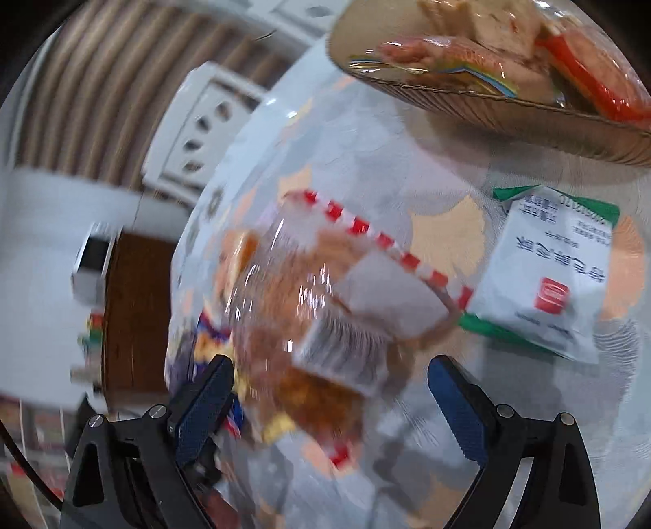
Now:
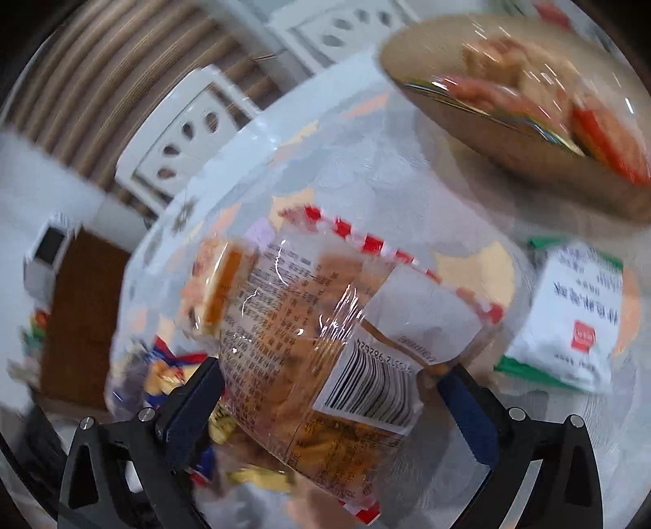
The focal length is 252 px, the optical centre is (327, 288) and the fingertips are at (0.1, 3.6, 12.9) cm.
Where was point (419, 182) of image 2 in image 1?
[395, 146]
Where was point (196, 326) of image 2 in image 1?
[226, 308]
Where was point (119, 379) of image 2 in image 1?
[173, 357]
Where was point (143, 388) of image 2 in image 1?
[190, 361]
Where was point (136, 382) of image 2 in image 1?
[186, 358]
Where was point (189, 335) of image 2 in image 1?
[222, 315]
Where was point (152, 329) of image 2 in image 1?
[198, 308]
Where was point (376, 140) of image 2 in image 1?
[358, 110]
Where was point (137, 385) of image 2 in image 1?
[186, 360]
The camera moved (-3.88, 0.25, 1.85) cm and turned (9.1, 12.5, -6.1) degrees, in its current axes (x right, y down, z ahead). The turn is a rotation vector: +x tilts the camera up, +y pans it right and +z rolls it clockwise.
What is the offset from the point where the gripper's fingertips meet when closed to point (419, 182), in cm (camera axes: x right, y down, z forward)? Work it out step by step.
In image 1: (395, 146)
Lens distortion: large, but it mostly cancels out here
Corrected for the turn = (395, 146) rotated by (-9.1, -12.5, 6.1) degrees = (347, 203)
Shift in x = 347 - 419 = -72 px
Pixels from centre = 347 - 327 = 20 px
Depth = (focal length * move right - pixels from centre * move ahead) / shift = (252 * (-3.88) - 20 * 1.85) / (-72) = (-977.76 - 37) / (-72) = -1014.76 / (-72) = 14.1 cm
Right of the camera ~ 5.8 cm
Down from the camera ~ -6.7 cm
Offset = (right, down, depth) - fingertips = (5.8, -6.7, 14.1) - (0.1, 3.6, 12.9) = (5.7, -10.3, 1.2) cm
Between the fingers? no
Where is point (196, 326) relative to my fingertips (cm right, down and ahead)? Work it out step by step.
In image 1: (226, 308)
Lens distortion: too large to triangulate
Depth ~ 16.0 cm
Right of the camera ~ -9.2 cm
Down from the camera ~ 2.7 cm
Offset = (right, down, depth) - fingertips = (-9.2, 2.7, 16.0) - (0.1, 3.6, 12.9) = (-9.3, -0.9, 3.1) cm
Between the fingers? no
